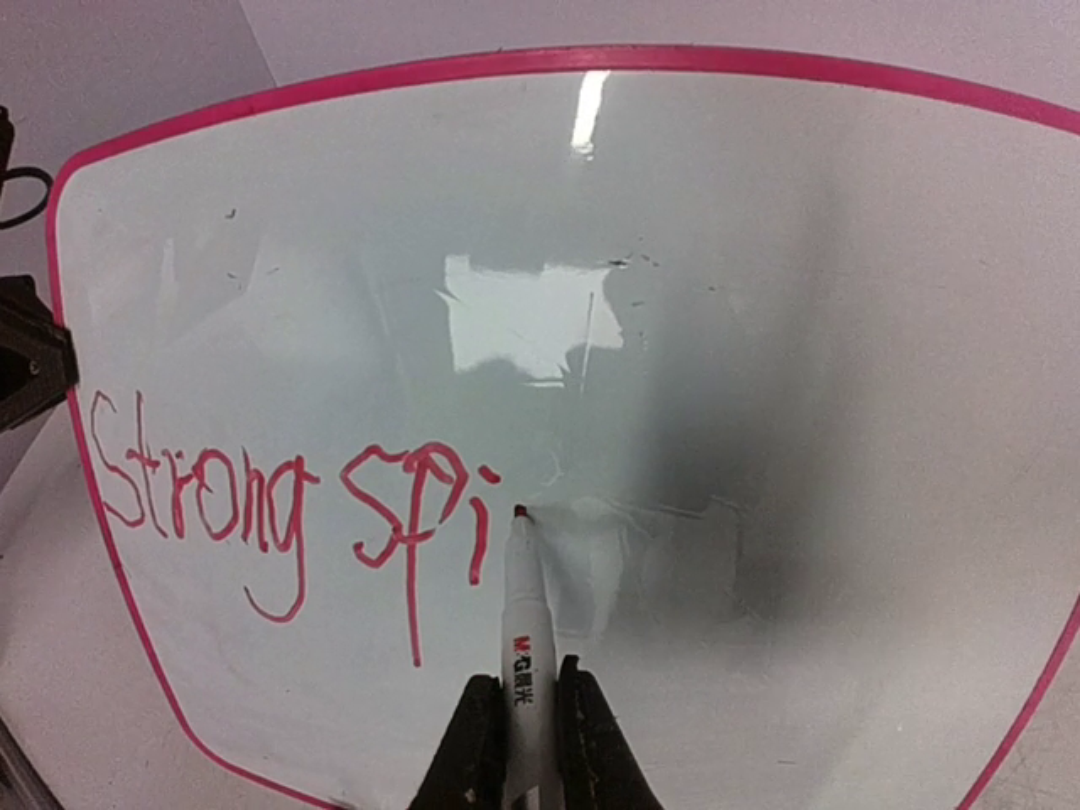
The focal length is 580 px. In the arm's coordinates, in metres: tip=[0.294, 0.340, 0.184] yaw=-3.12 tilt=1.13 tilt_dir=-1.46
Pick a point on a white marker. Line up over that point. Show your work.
White marker: pixel (534, 788)
Spot straight below the gripper: (541, 694)
Offset right in the image ≈ 0.003 m
Offset up in the image ≈ -0.018 m
Image right, in the arm's axes = (cos(yaw), sin(yaw)) = (cos(-3.12), sin(-3.12)) = (-1.000, -0.022)
Image up, in the arm's axes = (-sin(yaw), cos(yaw)) = (0.022, -1.000)
Move = offset right × image right + offset up × image up = 0.003 × (-1.000, -0.022) + (-0.018) × (0.022, -1.000) = (-0.003, 0.018) m
Target = tip + move = (0.294, 0.340) + (-0.003, 0.018) = (0.291, 0.358) m
Distance to move = √((-0.003)² + 0.018²) = 0.018 m
Lined up to begin with (within 0.02 m)? 0.018 < 0.02, so yes
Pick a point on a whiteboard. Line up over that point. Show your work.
Whiteboard: pixel (687, 302)
Spot straight below the gripper: (541, 694)
Offset right in the image ≈ 0.037 m
Offset up in the image ≈ 0.076 m
Image right, in the arm's axes = (cos(yaw), sin(yaw)) = (cos(-3.12), sin(-3.12)) = (-1.000, -0.022)
Image up, in the arm's axes = (-sin(yaw), cos(yaw)) = (0.022, -1.000)
Move = offset right × image right + offset up × image up = 0.037 × (-1.000, -0.022) + 0.076 × (0.022, -1.000) = (-0.035, -0.077) m
Target = tip + move = (0.294, 0.340) + (-0.035, -0.077) = (0.259, 0.263) m
Distance to move = √((-0.035)² + (-0.077)²) = 0.085 m
Lined up to begin with (within 0.02 m)? 0.085 ≥ 0.02, so no
